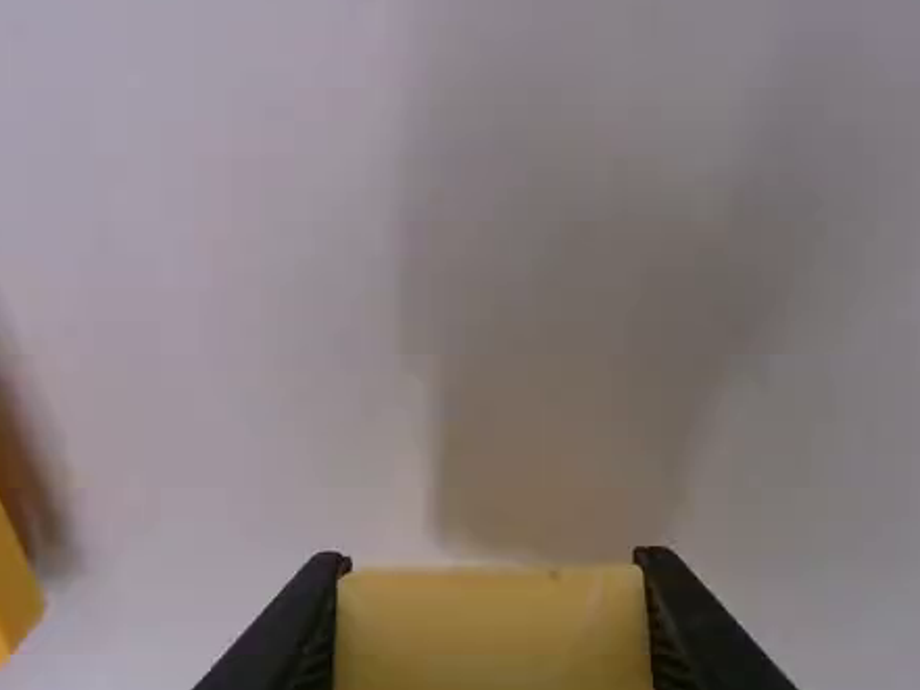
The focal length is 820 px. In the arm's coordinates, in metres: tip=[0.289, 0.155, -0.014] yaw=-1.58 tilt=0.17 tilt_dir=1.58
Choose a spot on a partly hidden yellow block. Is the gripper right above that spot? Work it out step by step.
Partly hidden yellow block: pixel (491, 684)
Going straight down, the gripper lands at: (503, 597)
Offset right in the image ≈ 0.002 m
Offset up in the image ≈ 0.004 m
Image right, in the arm's axes = (cos(yaw), sin(yaw)) = (cos(-1.58), sin(-1.58)) = (-0.009, -1.000)
Image up, in the arm's axes = (-sin(yaw), cos(yaw)) = (1.000, -0.009)
Move = offset right * image right + offset up * image up = 0.002 * (-0.009, -1.000) + 0.004 * (1.000, -0.009) = (0.004, -0.002) m
Goal = tip + move = (0.289, 0.155) + (0.004, -0.002) = (0.293, 0.153) m
Length of the move = sqrt(0.004^2 + (-0.002)^2) = 0.004 m
Lined up (within 0.02 m)? 0.004 < 0.02, so yes
